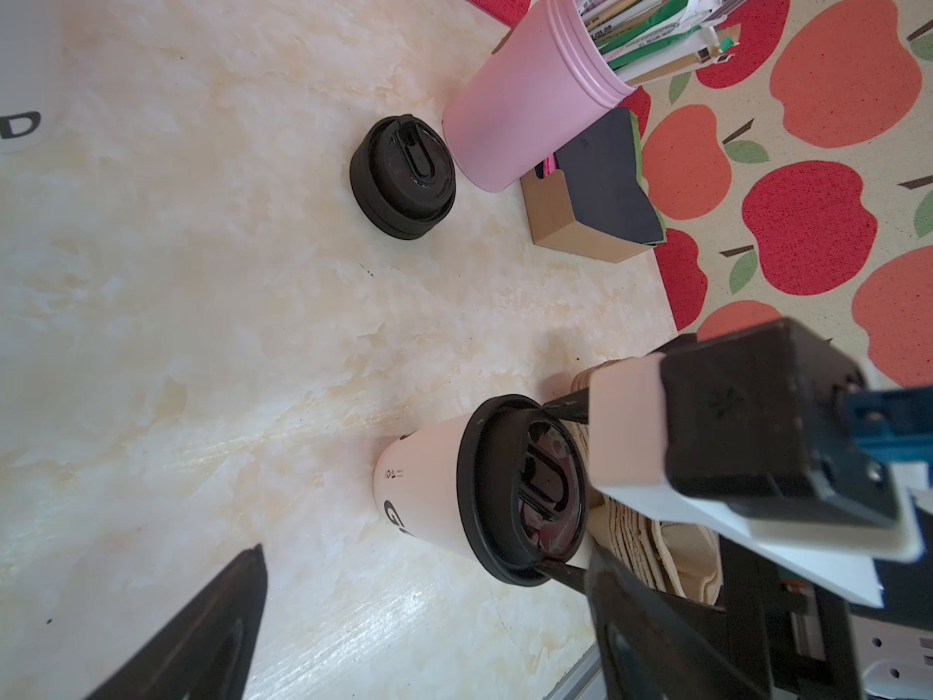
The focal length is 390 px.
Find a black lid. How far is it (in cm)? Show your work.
Position in the image: (400, 168)
Opposite edges: (362, 210), (443, 142)
Span in pixels = sqrt((443 - 362)^2 + (210 - 142)^2) = 106 px
Real span ≈ 9.0 cm
Depth = focal length * real span / span in pixels = 390 * 9.0 / 106 = 33.1 cm
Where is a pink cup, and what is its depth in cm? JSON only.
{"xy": [544, 88], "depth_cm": 33.5}
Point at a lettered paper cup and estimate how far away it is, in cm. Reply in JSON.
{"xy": [478, 485], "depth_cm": 18.9}
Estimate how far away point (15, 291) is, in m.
0.19
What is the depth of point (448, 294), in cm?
36.6
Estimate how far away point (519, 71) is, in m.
0.34
